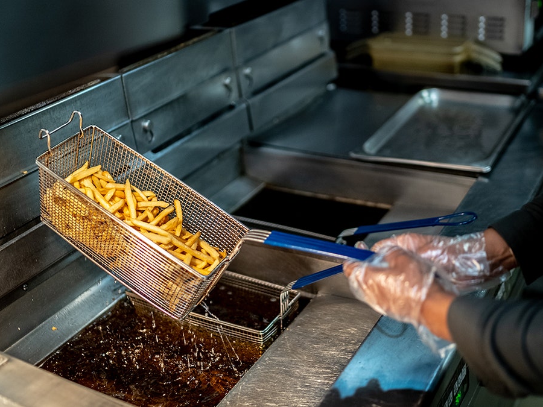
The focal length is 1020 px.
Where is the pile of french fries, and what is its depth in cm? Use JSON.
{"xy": [148, 216], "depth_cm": 156.0}
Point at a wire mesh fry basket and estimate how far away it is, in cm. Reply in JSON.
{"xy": [122, 237], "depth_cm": 149.3}
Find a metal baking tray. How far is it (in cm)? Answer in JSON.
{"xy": [447, 131], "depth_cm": 225.7}
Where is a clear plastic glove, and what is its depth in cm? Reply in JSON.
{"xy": [452, 258], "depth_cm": 150.5}
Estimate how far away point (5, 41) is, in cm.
138.8
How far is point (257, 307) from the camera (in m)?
1.77
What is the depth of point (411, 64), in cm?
259.6
